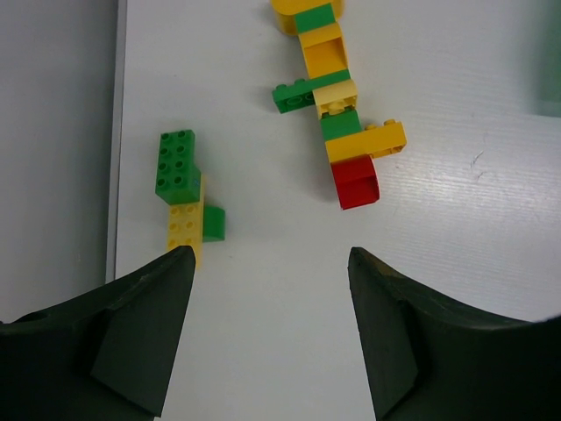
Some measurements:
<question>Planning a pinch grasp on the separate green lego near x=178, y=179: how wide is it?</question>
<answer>3.4 cm.</answer>
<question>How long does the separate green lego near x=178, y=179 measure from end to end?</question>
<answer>6.7 cm.</answer>
